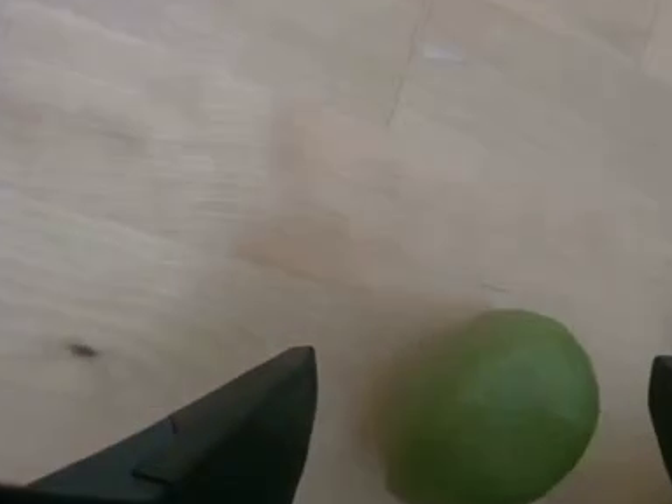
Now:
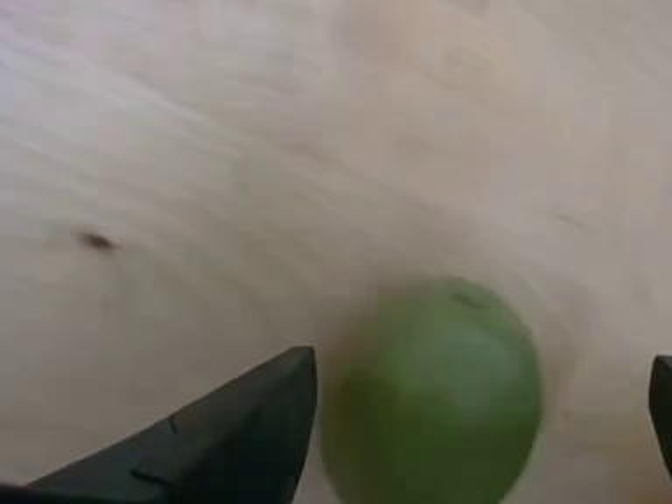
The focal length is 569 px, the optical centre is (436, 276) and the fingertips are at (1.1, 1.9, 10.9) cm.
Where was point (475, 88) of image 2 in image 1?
[397, 186]
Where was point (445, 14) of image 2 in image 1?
[362, 131]
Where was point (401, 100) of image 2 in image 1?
[336, 205]
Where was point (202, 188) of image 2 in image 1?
[171, 297]
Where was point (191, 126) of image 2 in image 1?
[158, 250]
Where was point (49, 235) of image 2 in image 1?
[40, 349]
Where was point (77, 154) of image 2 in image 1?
[63, 283]
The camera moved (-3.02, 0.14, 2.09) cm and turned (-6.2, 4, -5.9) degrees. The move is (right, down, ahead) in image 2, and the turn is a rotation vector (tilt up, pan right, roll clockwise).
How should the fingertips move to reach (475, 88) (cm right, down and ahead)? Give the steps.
Same point in image 1: (397, 186)
Lens distortion: small
Without the rotation = (397, 186) rotated by (6.2, -4, 5.9) degrees = (368, 115)
Disparity in x = 368 - 475 = -107 px
Pixels from centre = 368 - 436 = -68 px
Depth = (focal length * move right - pixels from centre * move ahead) / disparity = (569 * (-3.02) - (-68) * 2.09) / (-107) = (-1718.38 - (-142.12)) / (-107) = -1576.26 / (-107) = 14.7 cm
Right of the camera = (x - centre x) * depth / focal length = (475 - 436) * 14.7 / 569 = 1.0 cm
Down from the camera = (y - centre y) * depth / focal length = (88 - 276) * 14.7 / 569 = -4.9 cm
Offset = (right, down, depth) - fingertips = (1.0, -4.9, 14.7) - (1.1, 1.9, 10.9) = (-0.1, -6.8, 3.8) cm
Between the fingers? no
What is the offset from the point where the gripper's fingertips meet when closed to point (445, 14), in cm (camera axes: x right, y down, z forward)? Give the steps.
Same point in image 1: (362, 131)
Lens distortion: small
Without the rotation = (362, 131) rotated by (6.2, -4, 5.9) degrees = (337, 52)
Disparity in x = 337 - 445 = -108 px
Pixels from centre = 337 - 436 = -99 px
Depth = (focal length * move right - pixels from centre * move ahead) / disparity = (569 * (-3.02) - (-99) * 2.09) / (-108) = (-1718.38 - (-206.91)) / (-108) = -1511.47 / (-108) = 14.0 cm
Right of the camera = (x - centre x) * depth / focal length = (445 - 436) * 14.0 / 569 = 0.2 cm
Down from the camera = (y - centre y) * depth / focal length = (14 - 276) * 14.0 / 569 = -6.4 cm
Offset = (right, down, depth) - fingertips = (0.2, -6.4, 14.0) - (1.1, 1.9, 10.9) = (-0.9, -8.3, 3.1) cm
Between the fingers? no
